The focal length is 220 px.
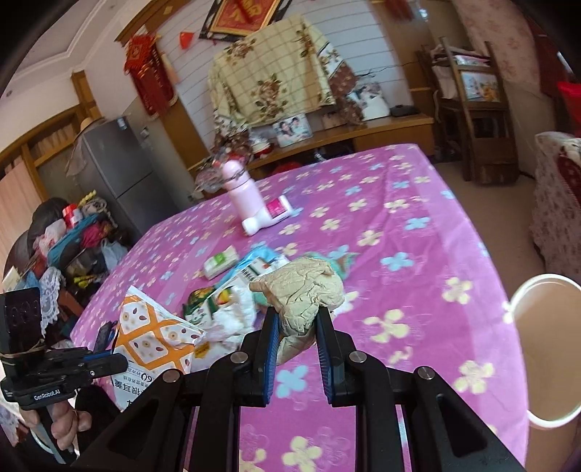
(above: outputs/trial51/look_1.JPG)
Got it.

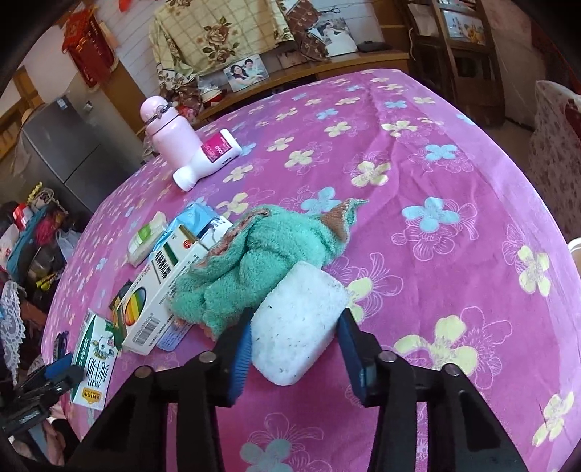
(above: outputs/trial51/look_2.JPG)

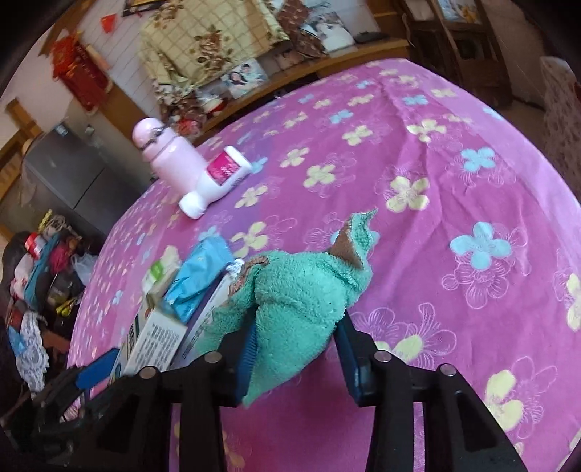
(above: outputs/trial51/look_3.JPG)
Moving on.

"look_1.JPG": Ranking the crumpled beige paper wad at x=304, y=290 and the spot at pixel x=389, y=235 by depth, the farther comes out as the spot at pixel x=389, y=235.
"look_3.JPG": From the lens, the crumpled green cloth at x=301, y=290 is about 9.9 centimetres away.
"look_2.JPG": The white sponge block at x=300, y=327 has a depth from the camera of 9.9 centimetres.
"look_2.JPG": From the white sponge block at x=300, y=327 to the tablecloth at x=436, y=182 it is 16.4 centimetres.
